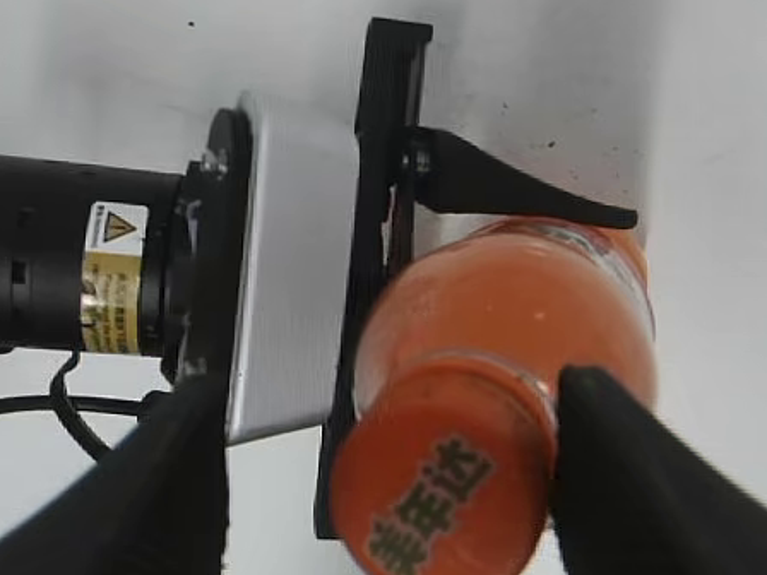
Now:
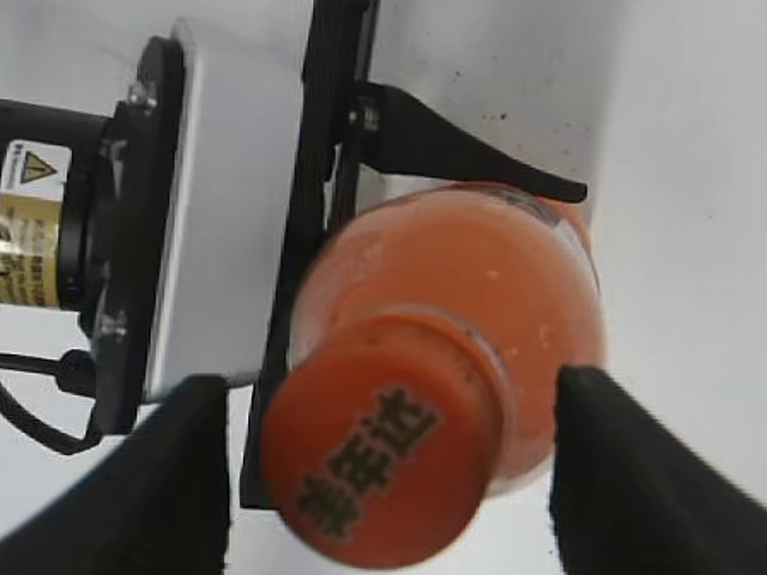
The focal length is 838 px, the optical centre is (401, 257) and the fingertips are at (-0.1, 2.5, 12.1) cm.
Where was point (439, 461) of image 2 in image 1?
[500, 503]
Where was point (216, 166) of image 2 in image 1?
[283, 224]
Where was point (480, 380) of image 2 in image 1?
[530, 424]
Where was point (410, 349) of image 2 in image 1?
[463, 399]
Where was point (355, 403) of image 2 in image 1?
[416, 452]
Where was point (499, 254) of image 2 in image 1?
[546, 295]
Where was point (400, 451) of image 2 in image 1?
[460, 497]
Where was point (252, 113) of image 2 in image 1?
[314, 173]
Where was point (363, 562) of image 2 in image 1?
out of view
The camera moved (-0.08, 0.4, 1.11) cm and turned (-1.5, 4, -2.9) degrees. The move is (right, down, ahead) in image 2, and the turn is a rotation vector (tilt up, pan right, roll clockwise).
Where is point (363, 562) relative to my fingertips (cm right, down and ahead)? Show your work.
Same point in image 1: out of view, so can't triangulate
Depth by eye ≈ 10.5 cm
Right of the camera = (x − centre x) × depth ÷ focal length = (363 − 401) × 10.5 ÷ 838 = -0.5 cm
Down from the camera = (y − centre y) × depth ÷ focal length = (562 − 257) × 10.5 ÷ 838 = 3.8 cm
Offset = (right, down, depth) − fingertips = (-0.5, 3.8, 10.5) − (-0.1, 2.5, 12.1) = (-0.4, 1.3, -1.6) cm
Is that point where the fingertips would close? yes
